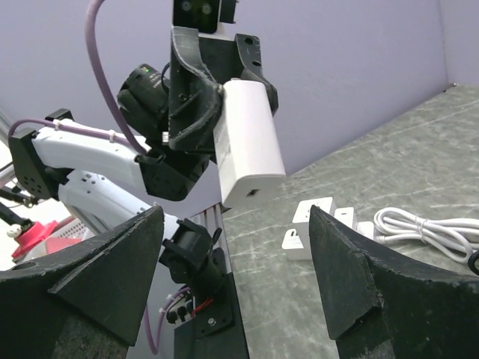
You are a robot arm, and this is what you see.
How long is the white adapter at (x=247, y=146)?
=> 6.8 centimetres
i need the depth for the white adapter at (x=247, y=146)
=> 14.2 centimetres
